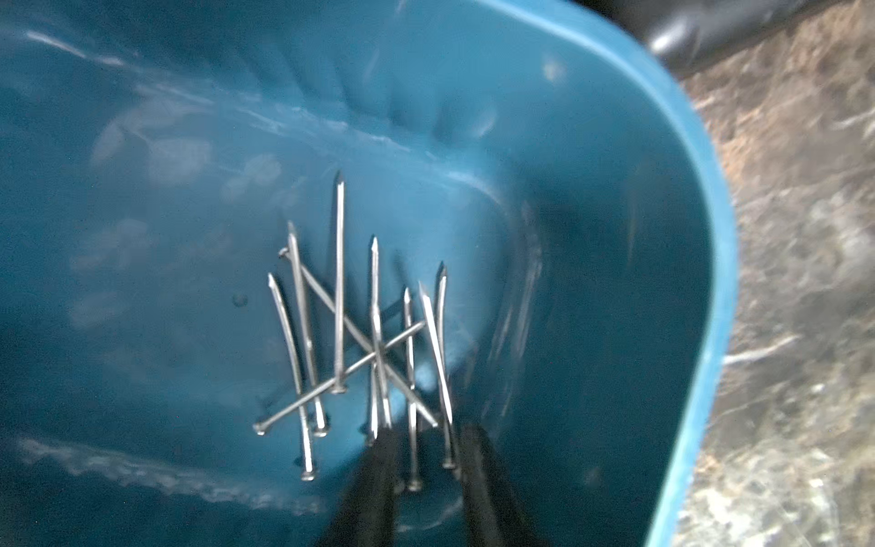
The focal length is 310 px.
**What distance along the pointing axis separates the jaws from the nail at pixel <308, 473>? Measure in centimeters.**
Around 1.0 cm forward.

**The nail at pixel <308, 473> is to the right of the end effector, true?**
no

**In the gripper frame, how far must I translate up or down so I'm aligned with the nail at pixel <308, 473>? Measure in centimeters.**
You'd move 3.3 cm down.

